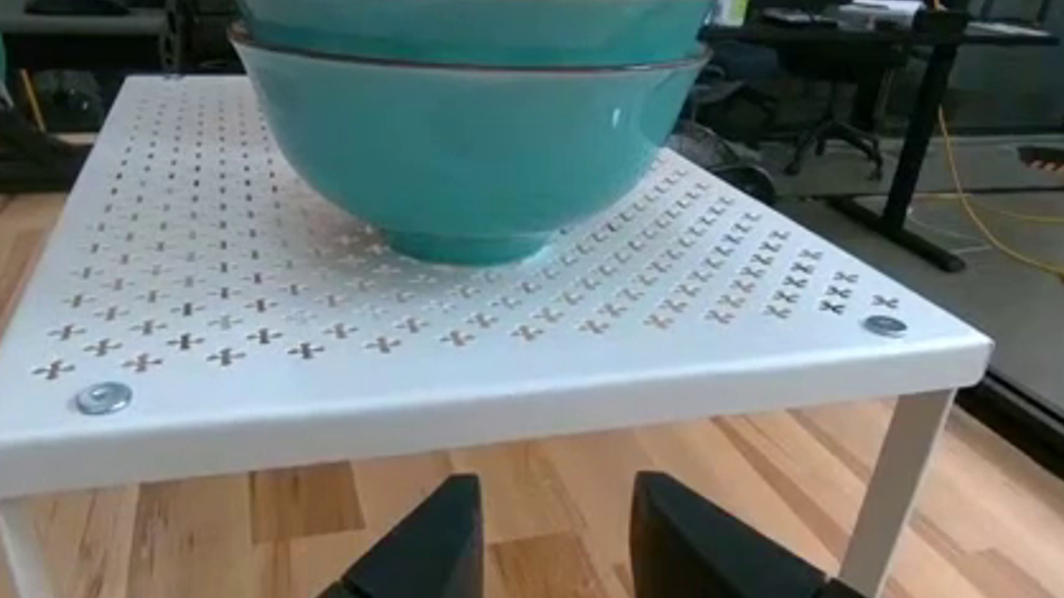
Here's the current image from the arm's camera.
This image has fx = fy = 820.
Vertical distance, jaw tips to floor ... 16 centimeters.
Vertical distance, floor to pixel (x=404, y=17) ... 20 centimeters.
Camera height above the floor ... 23 centimeters.
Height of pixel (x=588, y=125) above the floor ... 18 centimeters.
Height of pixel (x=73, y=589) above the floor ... 0 centimeters.
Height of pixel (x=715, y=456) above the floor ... 0 centimeters.
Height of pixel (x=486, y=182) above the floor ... 17 centimeters.
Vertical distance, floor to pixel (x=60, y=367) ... 14 centimeters.
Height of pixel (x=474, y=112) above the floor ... 19 centimeters.
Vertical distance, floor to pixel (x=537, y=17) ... 20 centimeters.
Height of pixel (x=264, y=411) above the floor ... 14 centimeters.
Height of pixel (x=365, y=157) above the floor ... 17 centimeters.
